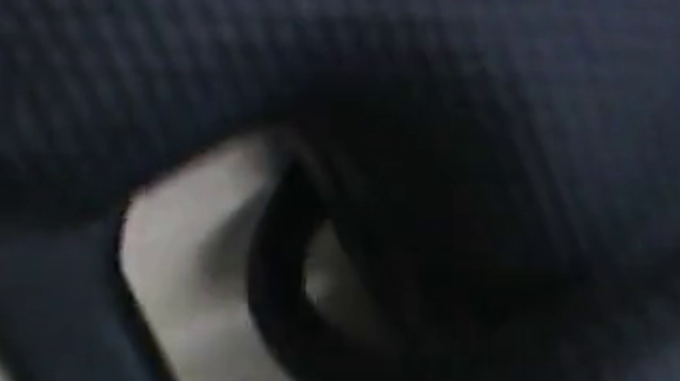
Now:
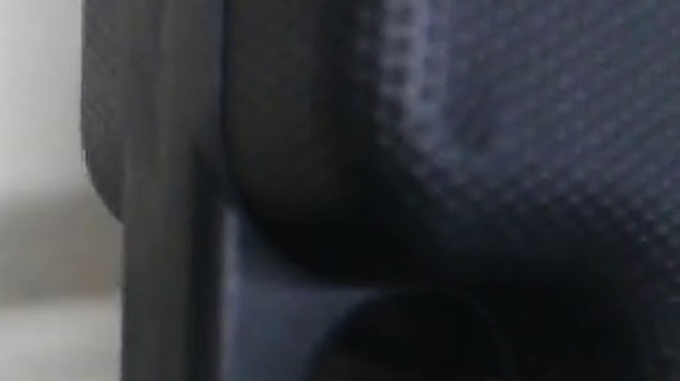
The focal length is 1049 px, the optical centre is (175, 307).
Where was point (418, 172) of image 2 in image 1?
moved
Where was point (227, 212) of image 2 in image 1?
moved
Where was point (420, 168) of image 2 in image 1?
moved
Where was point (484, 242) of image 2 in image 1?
moved
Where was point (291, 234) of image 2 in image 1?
moved
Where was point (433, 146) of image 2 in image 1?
moved
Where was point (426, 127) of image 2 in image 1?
moved
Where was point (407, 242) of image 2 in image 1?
moved
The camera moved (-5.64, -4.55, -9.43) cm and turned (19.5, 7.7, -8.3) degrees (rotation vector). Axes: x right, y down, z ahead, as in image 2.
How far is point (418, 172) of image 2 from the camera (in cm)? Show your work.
In image 1: it moved, so can't triangulate
Estimated depth ≈ 7.8 cm
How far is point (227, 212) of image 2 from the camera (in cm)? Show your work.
In image 1: it moved, so can't triangulate
Estimated depth ≈ 8.9 cm
